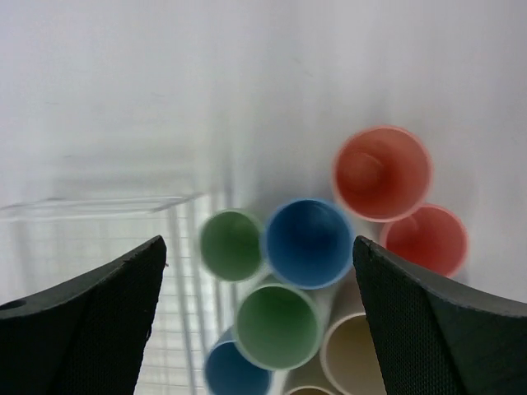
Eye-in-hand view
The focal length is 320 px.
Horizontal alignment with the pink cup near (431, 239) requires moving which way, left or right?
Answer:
Going by the photo, right.
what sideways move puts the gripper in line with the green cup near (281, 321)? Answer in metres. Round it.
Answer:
0.03 metres to the right, approximately.
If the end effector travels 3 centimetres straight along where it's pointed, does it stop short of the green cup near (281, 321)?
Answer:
Yes.
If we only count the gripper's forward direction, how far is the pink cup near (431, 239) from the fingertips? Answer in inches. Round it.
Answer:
That'd be 4 inches.
